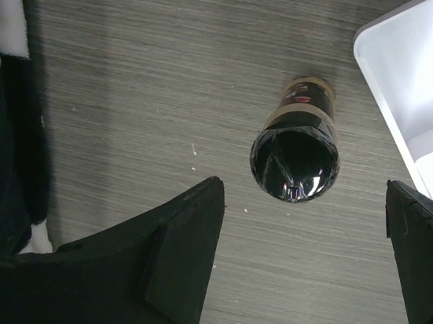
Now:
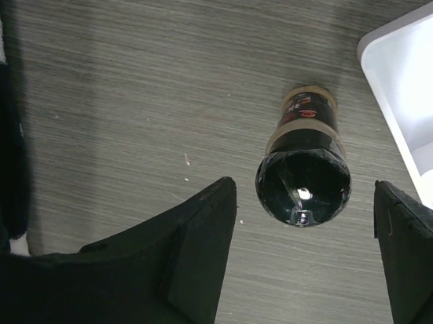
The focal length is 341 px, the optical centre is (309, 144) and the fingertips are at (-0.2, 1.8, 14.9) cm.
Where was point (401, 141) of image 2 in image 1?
[394, 129]
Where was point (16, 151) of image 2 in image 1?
[38, 142]
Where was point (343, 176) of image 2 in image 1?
[330, 152]
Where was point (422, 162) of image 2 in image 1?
[416, 149]
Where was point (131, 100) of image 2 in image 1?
[142, 93]
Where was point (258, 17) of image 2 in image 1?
[259, 12]
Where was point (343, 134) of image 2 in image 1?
[342, 123]
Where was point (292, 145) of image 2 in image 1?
[283, 123]
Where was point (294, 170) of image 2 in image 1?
[284, 147]
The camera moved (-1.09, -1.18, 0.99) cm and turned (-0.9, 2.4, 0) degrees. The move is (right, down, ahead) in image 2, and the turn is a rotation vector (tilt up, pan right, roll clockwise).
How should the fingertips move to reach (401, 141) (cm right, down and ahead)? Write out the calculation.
In image 1: (394, 129)
Lens distortion: small
With the camera's turn undone = (394, 129) rotated by (0.9, -2.4, 0) degrees = (379, 124)
Parallax in x = 379 - 401 = -22 px
Pixels from centre = 379 - 309 = 70 px
Depth = (focal length * move right - pixels from centre * move ahead) / parallax = (341 * (-1.09) - 70 * 0.99) / (-22) = (-371.69 - 69.3) / (-22) = -440.99 / (-22) = 20.0 cm
Right of the camera = (x - centre x) * depth / focal length = (401 - 309) * 20.0 / 341 = 5.4 cm
Down from the camera = (y - centre y) * depth / focal length = (141 - 144) * 20.0 / 341 = -0.2 cm
From the fingertips = (right, down, depth) - fingertips = (5.4, -0.2, 20.0) - (-0.2, 1.8, 14.9) = (5.6, -2.0, 5.1) cm
Is that point where the fingertips would close? no
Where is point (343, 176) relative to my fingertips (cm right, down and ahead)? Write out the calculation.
In image 1: (330, 152)
Lens distortion: small
With the camera's turn undone = (330, 152) rotated by (0.9, -2.4, 0) degrees = (316, 147)
Parallax in y = 147 - 176 = -29 px
Pixels from centre = 147 - 144 = 3 px
Depth = (focal length * move down - pixels from centre * move ahead) / parallax = (341 * (-1.18) - 3 * 0.99) / (-29) = (-402.38 - 2.97) / (-29) = -405.35 / (-29) = 14.0 cm
Right of the camera = (x - centre x) * depth / focal length = (343 - 309) * 14.0 / 341 = 1.4 cm
Down from the camera = (y - centre y) * depth / focal length = (176 - 144) * 14.0 / 341 = 1.3 cm
From the fingertips = (right, down, depth) - fingertips = (1.4, 1.3, 14.0) - (-0.2, 1.8, 14.9) = (1.6, -0.5, -0.9) cm
Is that point where the fingertips would close? maybe
